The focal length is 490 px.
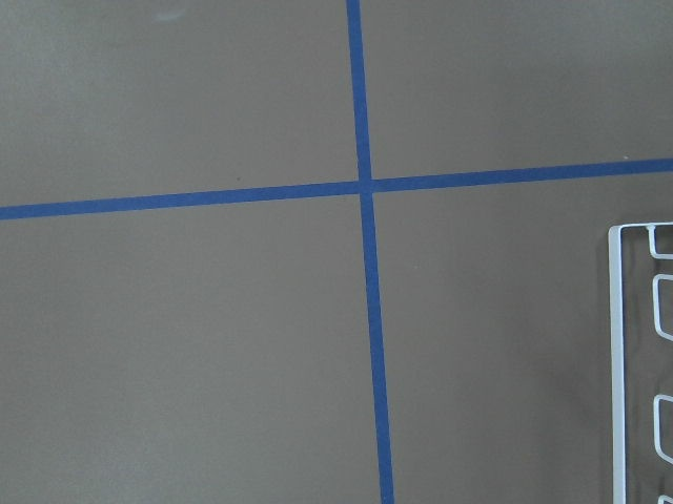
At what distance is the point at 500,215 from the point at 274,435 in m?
0.245

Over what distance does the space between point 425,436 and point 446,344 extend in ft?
0.239

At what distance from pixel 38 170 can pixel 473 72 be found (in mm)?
353

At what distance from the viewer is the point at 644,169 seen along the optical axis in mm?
374

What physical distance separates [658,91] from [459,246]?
0.637ft

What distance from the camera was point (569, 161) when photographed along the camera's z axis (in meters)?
0.376

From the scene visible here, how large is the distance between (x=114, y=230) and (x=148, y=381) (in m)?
0.123

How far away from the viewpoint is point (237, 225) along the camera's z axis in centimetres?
38.5

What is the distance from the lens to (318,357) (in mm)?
382

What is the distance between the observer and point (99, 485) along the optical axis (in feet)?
1.271

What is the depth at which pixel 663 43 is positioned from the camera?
374mm

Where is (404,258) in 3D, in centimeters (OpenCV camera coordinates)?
(5.3, 0.4, 38.0)

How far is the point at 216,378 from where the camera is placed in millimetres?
385

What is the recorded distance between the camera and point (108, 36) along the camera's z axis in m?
0.389

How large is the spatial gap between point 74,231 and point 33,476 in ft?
0.655

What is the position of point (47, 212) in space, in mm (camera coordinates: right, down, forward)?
(-231, -33, 390)

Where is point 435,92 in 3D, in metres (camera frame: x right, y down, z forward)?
(0.077, -0.126, 0.380)

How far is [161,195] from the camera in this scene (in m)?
0.387
